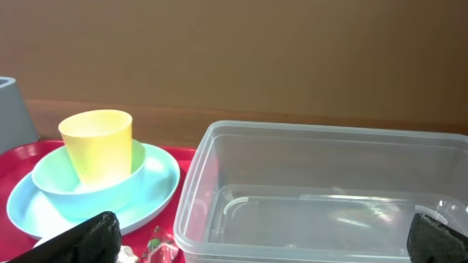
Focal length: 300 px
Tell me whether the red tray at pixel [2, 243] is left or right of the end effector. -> left
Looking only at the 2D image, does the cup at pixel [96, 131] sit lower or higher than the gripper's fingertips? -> higher
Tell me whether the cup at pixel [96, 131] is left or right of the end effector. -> left
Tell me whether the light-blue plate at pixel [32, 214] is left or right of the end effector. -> left
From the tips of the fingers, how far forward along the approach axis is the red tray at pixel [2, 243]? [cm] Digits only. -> 14.4
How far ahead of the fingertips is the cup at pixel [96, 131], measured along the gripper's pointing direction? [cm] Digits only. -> 22.9
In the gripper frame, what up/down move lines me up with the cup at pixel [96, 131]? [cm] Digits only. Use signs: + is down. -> 8.5
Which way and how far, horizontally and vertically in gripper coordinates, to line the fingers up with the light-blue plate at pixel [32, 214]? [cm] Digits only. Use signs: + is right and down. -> [-25.2, 15.9]
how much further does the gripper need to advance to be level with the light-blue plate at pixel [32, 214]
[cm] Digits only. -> 17.6
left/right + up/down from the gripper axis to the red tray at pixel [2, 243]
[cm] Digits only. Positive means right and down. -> [-26.2, 16.7]
